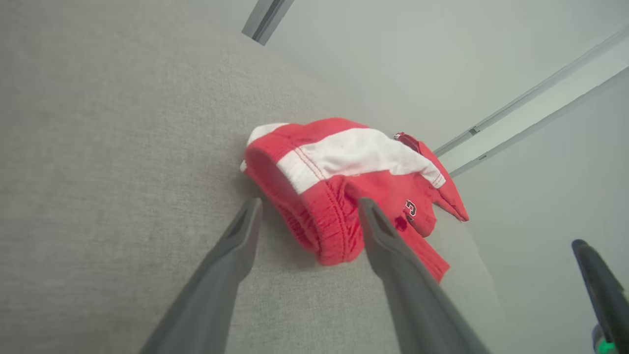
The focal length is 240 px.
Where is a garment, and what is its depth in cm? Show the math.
Pixel: (354, 153)
Endpoints: (335, 264), (371, 128)
Size in the image = √((371 − 335)² + (264 − 128)²) = 141 px
True size ≈ 9.5 cm
Distance = focal length × true size / size in the image = 240 × 9.5 / 141 = 16.2 cm
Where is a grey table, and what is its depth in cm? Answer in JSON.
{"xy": [98, 147], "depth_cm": 12.0}
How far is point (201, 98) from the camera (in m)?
0.19
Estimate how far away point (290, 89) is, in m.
0.30
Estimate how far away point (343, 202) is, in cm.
13.9
